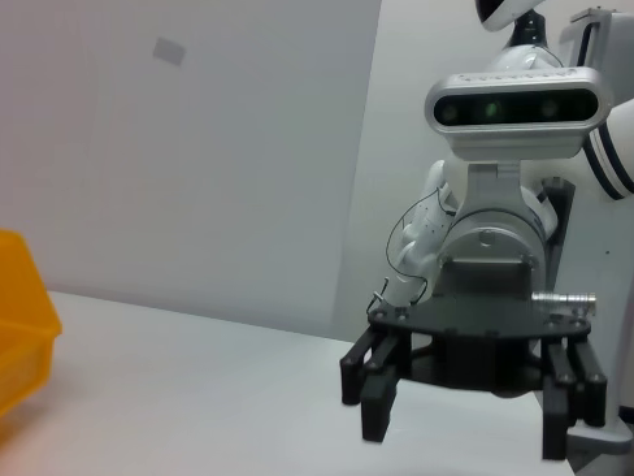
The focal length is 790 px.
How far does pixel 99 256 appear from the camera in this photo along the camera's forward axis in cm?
82.8

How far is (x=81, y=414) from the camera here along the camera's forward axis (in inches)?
21.17

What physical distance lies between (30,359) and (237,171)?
359 millimetres

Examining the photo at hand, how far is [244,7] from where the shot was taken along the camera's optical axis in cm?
78.2

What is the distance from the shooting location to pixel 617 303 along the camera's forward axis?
200.9cm

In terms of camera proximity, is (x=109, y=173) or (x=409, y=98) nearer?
(x=109, y=173)

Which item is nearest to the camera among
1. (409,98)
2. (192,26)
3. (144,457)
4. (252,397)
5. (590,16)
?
(144,457)

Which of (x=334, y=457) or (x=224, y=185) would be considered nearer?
(x=334, y=457)

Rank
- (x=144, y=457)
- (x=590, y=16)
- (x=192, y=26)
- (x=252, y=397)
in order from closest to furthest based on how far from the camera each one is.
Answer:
(x=144, y=457), (x=252, y=397), (x=192, y=26), (x=590, y=16)

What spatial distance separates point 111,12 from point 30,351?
0.42m

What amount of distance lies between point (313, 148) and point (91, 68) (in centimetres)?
23.8

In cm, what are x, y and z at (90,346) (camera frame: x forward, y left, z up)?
(67.1, 19.3, -9.3)

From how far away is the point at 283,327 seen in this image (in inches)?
32.75

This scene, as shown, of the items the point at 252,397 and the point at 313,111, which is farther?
the point at 313,111

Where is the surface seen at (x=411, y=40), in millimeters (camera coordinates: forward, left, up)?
(2503, -294, 618)

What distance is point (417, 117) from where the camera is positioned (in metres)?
2.52

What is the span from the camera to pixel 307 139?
80.1 cm

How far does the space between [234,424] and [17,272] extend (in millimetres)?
182

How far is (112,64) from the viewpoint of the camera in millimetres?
796

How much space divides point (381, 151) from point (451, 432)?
2.00 metres

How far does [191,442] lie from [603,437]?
1.78 metres

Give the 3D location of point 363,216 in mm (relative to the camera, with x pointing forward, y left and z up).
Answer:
(2593, -151, 70)

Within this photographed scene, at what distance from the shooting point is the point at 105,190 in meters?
0.82
